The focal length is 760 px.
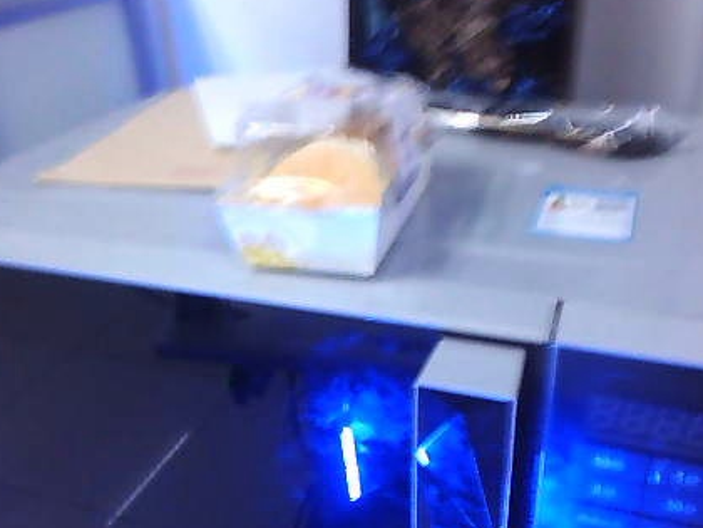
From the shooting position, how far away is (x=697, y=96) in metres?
0.63

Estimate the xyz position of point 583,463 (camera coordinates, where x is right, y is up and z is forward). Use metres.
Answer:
(0.093, -0.080, 0.306)

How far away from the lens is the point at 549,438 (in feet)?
1.00

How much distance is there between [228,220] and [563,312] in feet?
0.47

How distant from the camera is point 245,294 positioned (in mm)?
324

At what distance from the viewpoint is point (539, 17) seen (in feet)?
2.27

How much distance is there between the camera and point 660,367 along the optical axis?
275 millimetres

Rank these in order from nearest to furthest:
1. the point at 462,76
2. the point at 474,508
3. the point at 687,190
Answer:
the point at 474,508, the point at 687,190, the point at 462,76

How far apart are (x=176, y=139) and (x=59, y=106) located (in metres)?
0.35

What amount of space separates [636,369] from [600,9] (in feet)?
2.00

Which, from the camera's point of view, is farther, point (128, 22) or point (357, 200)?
point (128, 22)

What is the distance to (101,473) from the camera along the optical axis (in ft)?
1.35

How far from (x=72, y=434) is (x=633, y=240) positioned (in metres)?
0.30

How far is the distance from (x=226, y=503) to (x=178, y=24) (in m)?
0.70

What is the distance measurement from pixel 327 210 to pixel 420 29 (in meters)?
0.47

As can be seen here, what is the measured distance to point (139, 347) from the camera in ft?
1.18

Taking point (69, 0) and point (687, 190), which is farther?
point (69, 0)

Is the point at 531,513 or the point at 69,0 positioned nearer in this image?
the point at 531,513

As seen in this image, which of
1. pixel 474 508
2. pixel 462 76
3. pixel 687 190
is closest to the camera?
pixel 474 508

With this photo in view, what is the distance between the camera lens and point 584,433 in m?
0.30

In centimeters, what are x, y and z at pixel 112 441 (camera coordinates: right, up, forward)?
(-12.6, -9.4, 39.6)

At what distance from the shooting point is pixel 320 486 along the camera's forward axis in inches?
14.13

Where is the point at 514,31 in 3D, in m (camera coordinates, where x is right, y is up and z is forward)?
(0.146, 0.209, 0.699)
